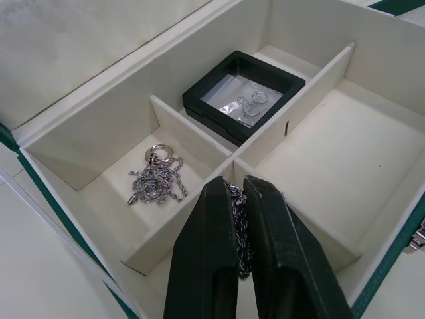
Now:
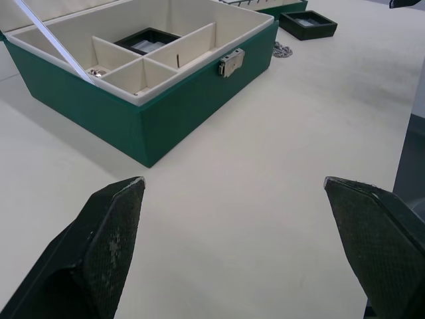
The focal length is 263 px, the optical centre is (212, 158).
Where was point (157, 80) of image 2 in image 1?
hidden
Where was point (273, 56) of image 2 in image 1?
out of view
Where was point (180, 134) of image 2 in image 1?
out of view
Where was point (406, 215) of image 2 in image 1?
on the gripper
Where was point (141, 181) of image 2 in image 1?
on the gripper
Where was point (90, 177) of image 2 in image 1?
out of view
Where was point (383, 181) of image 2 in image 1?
out of view
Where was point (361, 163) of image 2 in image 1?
out of view
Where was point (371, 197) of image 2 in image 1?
on the gripper
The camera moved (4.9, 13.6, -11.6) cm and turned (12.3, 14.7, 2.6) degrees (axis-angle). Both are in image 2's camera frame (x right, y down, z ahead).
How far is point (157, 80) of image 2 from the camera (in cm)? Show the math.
Same point in image 1: hidden, so can't triangulate
Depth: about 26.9 cm
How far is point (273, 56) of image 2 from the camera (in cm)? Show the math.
Same point in image 1: out of view, so can't triangulate
Depth: about 38.0 cm
